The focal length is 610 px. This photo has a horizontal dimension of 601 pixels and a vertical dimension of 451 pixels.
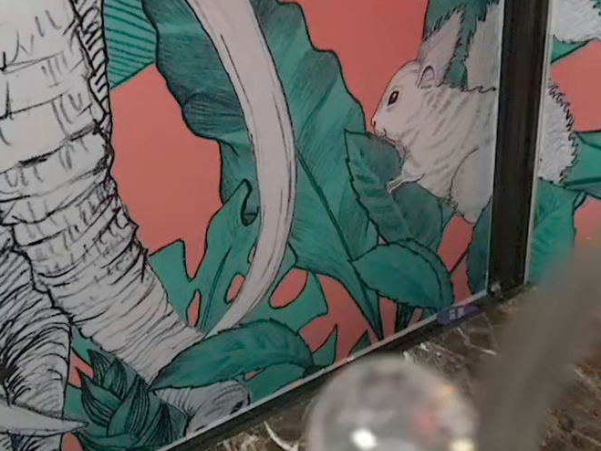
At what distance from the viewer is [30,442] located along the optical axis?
1.768 ft

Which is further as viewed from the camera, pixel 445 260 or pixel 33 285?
pixel 445 260

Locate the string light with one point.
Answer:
(386, 440)

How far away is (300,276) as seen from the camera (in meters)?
0.63

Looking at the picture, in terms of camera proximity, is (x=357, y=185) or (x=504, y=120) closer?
(x=357, y=185)

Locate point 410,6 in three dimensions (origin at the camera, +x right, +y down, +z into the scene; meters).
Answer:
(0.099, -0.190, 0.572)

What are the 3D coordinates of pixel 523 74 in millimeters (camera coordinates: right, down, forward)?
(224, -147, 656)

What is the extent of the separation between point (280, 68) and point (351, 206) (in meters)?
0.17

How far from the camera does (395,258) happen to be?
69.3 centimetres

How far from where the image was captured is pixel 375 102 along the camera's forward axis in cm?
59.4

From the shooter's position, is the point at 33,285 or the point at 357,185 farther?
the point at 357,185

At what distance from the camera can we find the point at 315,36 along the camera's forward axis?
529 millimetres

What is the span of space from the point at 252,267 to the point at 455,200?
0.25 metres

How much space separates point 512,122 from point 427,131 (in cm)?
9.9

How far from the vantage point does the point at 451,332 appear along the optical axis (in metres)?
0.67

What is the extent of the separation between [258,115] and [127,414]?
29.2 cm

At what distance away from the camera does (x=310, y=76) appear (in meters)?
0.54

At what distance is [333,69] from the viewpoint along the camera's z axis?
1.814 ft
